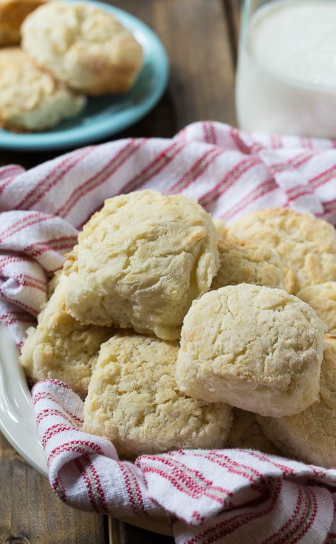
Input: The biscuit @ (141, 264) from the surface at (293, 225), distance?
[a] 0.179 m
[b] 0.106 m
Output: b
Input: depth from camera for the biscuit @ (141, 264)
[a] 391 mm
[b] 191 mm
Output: a
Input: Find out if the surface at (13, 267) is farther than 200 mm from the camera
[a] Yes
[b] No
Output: a
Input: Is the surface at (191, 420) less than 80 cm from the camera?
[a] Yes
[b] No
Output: a
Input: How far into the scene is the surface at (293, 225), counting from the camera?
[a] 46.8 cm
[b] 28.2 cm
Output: a
